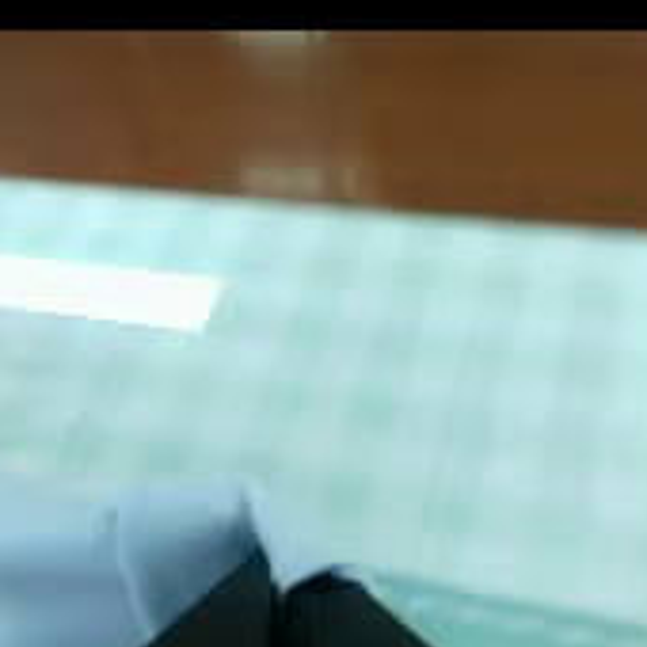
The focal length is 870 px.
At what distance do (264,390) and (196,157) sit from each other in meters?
0.320

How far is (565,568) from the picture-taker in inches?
23.86

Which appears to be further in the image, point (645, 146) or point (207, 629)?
point (645, 146)

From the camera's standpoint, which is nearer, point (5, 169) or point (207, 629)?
point (207, 629)

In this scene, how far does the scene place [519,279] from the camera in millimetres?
779

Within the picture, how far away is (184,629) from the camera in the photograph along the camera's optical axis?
0.457 ft

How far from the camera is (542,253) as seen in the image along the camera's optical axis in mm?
793

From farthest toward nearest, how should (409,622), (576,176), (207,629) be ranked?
(576,176), (409,622), (207,629)

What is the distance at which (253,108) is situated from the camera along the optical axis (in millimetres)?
978

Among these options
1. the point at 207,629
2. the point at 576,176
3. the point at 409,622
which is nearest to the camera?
the point at 207,629

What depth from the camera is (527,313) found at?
2.472 feet

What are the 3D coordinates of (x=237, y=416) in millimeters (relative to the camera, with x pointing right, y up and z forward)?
(-72, -78, 724)

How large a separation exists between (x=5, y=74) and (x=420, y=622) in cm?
84.7

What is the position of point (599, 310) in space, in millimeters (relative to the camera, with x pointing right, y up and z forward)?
(230, 10, 746)

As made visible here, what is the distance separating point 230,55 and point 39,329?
422 mm

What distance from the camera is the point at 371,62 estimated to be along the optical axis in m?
0.999

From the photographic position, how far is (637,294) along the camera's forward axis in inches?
29.56

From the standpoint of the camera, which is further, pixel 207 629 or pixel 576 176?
pixel 576 176

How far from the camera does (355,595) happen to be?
15.6 cm

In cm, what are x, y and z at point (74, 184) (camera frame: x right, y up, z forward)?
(-26.8, 14.9, 94.1)

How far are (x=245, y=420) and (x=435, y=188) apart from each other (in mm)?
307

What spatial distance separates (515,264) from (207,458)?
0.321 m

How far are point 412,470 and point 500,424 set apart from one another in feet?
0.259
